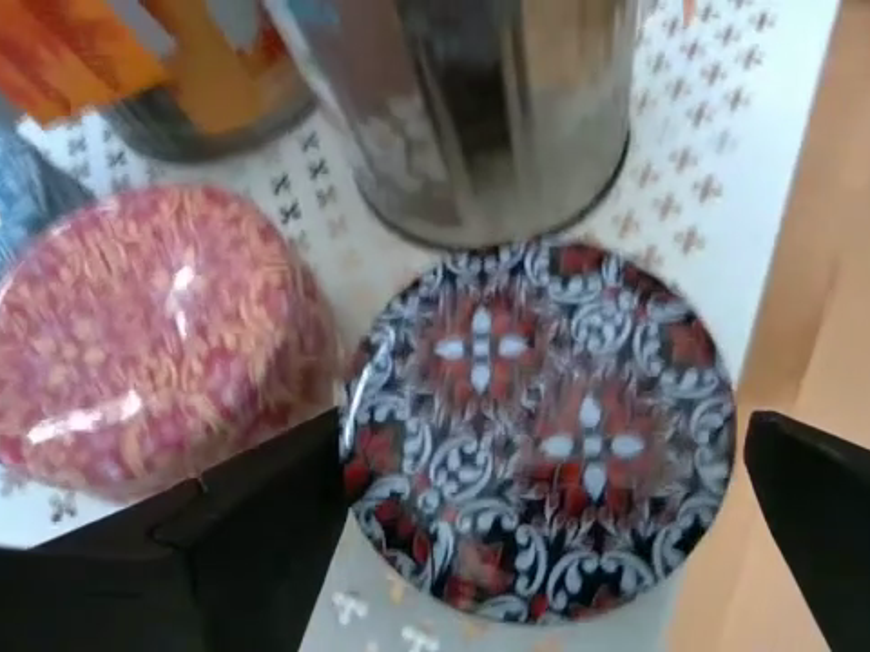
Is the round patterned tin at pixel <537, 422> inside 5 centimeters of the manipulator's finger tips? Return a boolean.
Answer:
True
